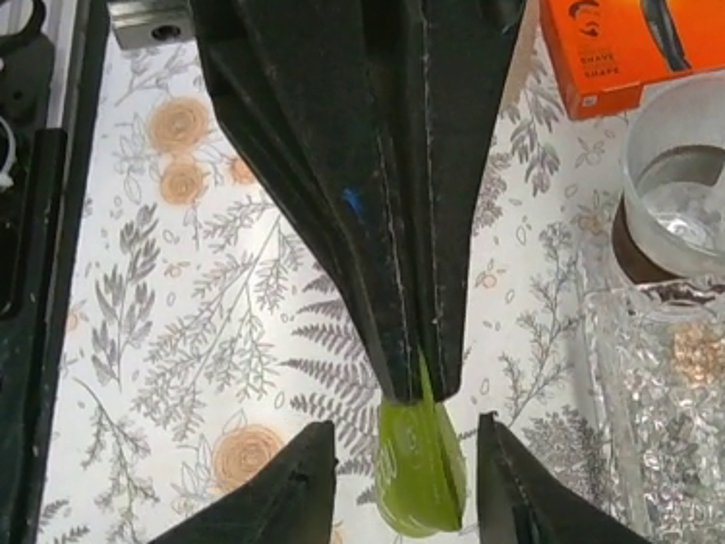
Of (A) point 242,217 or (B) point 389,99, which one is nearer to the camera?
(B) point 389,99

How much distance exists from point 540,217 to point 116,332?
0.25m

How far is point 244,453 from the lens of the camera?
397mm

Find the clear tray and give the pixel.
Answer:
(654, 392)

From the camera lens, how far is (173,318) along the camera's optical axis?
17.10 inches

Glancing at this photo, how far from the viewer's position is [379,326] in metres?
0.14

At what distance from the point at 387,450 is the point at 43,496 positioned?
0.31 metres

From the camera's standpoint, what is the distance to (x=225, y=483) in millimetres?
393

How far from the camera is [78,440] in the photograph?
16.37 inches

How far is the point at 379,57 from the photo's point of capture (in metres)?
0.12

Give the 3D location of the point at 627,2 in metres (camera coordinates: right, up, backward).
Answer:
(0.152, 0.153, -0.438)

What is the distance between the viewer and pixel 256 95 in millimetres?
149

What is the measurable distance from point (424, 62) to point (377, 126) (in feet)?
0.04

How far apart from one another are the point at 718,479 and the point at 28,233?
0.41m

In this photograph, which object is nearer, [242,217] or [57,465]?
[57,465]

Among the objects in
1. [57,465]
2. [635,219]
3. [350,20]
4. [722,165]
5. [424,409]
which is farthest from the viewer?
[57,465]

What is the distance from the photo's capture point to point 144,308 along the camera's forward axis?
440 millimetres

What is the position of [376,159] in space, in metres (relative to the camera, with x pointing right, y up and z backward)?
(0.002, 0.018, -0.124)
